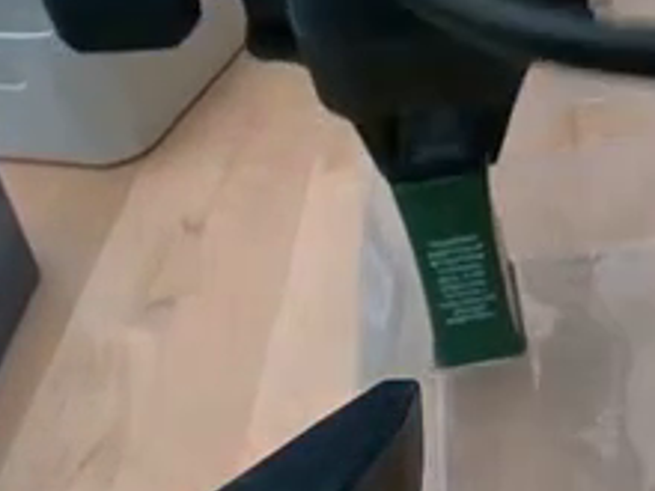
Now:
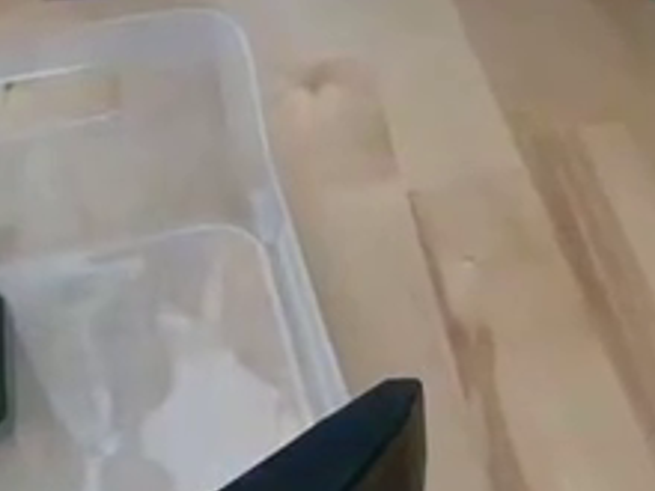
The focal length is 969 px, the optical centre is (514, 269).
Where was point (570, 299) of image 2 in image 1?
out of view
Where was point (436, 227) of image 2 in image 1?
out of view
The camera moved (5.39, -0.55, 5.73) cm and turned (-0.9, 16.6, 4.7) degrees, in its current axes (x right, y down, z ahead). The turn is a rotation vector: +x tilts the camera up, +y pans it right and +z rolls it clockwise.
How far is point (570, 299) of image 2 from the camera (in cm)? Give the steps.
Same point in image 1: out of view, so can't triangulate
Depth ≈ 32.6 cm
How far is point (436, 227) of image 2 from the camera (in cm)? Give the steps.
Same point in image 1: out of view, so can't triangulate
Depth ≈ 35.0 cm
